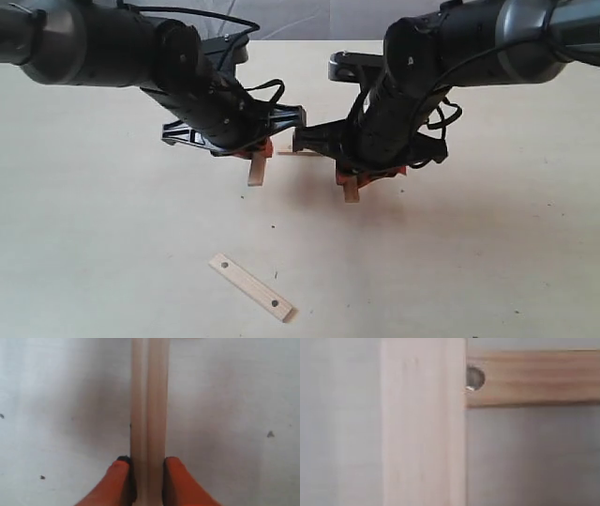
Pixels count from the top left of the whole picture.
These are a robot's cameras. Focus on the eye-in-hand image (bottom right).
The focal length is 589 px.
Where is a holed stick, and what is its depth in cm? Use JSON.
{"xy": [592, 376], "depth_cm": 20.6}
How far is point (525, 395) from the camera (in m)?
0.196
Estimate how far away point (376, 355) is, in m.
0.190
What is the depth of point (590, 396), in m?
0.205
